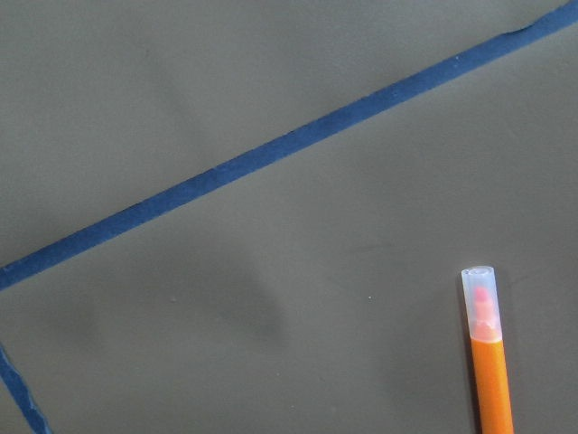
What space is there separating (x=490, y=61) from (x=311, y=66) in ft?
0.290

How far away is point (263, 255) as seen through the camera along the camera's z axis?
8.34 inches

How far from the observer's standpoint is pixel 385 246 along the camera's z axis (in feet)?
0.705

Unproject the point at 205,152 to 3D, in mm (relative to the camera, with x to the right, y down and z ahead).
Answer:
(-41, -32, 204)

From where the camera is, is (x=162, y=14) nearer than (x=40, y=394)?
Yes

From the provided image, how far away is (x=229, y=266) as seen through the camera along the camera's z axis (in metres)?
0.212

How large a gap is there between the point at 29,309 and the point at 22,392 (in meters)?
0.045

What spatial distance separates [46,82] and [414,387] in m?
0.239

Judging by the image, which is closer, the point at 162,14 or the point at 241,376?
the point at 162,14

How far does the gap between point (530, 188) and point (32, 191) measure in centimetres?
24.8

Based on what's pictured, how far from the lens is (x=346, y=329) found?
0.720ft

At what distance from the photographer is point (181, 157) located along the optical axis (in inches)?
8.00

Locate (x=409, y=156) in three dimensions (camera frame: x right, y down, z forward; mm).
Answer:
(60, -31, 209)

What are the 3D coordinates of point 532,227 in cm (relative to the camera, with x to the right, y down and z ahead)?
(12.6, 0.4, 21.8)

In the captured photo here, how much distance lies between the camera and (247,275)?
21.3 cm

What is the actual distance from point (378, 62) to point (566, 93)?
0.097 meters

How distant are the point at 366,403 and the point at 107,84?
20.7cm

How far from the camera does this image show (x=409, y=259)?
0.710ft

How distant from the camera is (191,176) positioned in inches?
8.06

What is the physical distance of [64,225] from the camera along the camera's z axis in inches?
8.05
